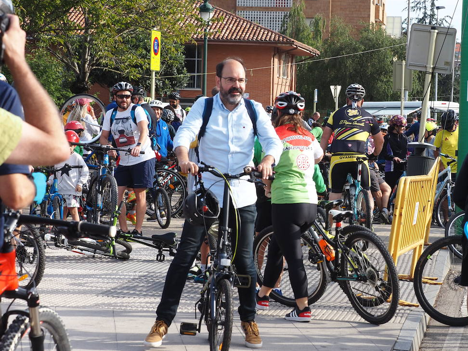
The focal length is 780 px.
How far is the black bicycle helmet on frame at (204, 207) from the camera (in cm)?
537.1
